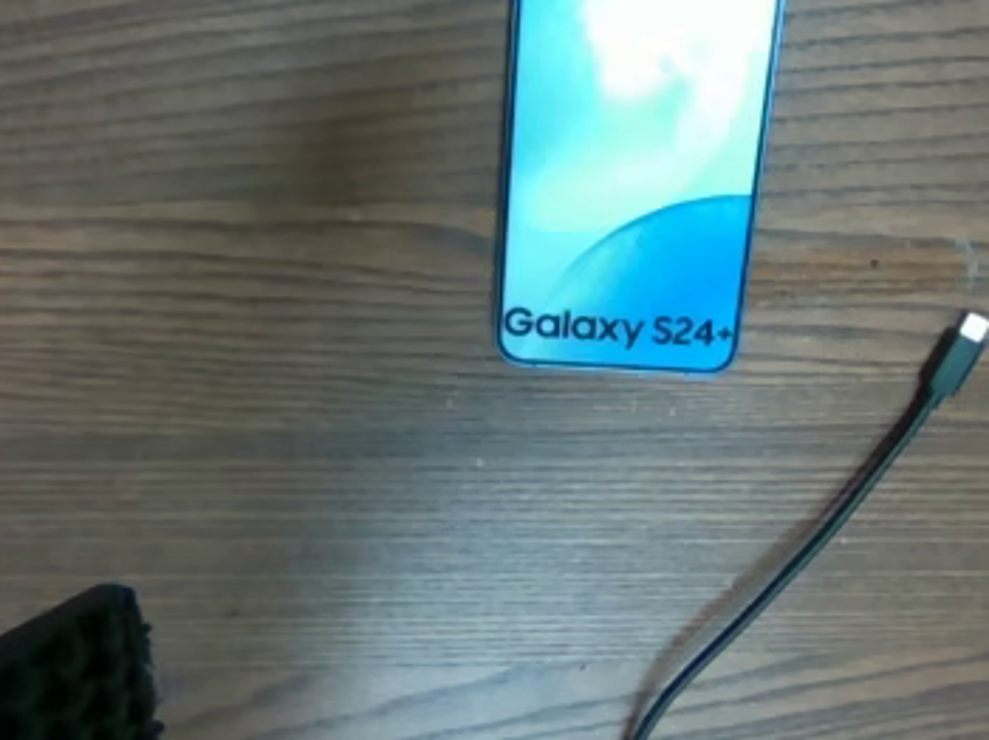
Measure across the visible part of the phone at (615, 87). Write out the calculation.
True span ~ 7.5 cm
Edges: (509, 80), (768, 97)
Span in the image = sqrt((768 - 509)**2 + (97 - 80)**2) = 260 px
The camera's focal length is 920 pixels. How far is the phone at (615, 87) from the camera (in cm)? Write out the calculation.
Depth = focal length * true span / span in the image = 920 * 7.5 / 260 = 26.5 cm
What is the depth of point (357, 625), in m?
0.315
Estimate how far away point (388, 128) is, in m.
0.268
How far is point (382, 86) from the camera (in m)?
0.265
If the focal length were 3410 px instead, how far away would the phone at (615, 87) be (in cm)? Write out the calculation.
Depth = focal length * true span / span in the image = 3410 * 7.5 / 260 = 98.4 cm
